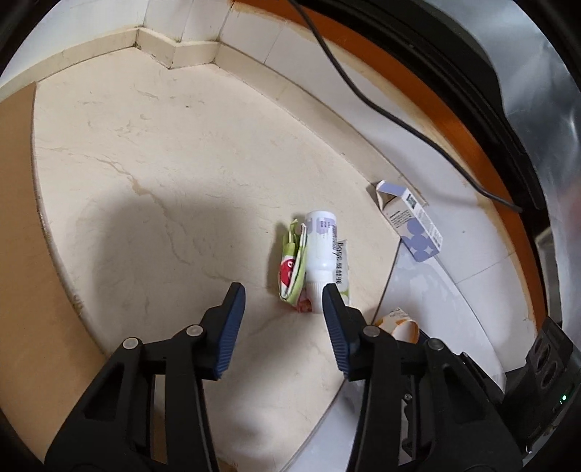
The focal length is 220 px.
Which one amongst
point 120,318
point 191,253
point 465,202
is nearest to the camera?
point 120,318

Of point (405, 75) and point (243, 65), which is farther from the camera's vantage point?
point (243, 65)

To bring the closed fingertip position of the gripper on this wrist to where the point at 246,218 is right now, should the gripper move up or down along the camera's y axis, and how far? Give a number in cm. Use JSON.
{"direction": "up", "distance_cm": 4.4}

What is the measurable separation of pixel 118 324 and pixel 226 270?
74 millimetres

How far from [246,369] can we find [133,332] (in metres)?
0.066

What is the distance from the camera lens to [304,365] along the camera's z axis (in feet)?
0.403

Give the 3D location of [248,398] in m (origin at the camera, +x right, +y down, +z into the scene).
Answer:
(-0.021, 0.094, 0.099)

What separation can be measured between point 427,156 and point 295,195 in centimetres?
18.1

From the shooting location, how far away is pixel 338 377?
0.127 meters

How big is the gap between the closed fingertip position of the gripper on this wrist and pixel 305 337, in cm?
3.6

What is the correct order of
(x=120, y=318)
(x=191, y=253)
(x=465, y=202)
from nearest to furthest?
(x=120, y=318)
(x=191, y=253)
(x=465, y=202)

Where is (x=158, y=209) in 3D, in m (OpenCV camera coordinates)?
(-0.083, -0.014, 0.130)

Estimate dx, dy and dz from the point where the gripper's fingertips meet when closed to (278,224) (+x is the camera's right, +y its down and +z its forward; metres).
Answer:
(-0.005, -0.040, 0.039)

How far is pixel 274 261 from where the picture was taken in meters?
0.153

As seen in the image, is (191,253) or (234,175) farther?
(234,175)

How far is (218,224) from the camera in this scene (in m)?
0.145

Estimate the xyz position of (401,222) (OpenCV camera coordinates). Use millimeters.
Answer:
(135, -9, 240)

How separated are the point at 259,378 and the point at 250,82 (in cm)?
34.9

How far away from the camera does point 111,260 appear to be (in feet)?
0.330

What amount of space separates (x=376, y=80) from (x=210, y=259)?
26.3cm

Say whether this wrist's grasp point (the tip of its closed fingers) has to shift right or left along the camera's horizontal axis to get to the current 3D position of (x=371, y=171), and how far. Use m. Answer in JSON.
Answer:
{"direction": "right", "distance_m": 0.112}

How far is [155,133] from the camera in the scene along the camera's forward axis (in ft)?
0.515

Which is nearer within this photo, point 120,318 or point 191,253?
point 120,318

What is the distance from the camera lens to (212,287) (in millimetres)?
124

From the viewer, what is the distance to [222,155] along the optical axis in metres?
0.176

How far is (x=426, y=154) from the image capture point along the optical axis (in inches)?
8.95

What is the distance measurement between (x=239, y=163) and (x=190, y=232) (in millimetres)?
78
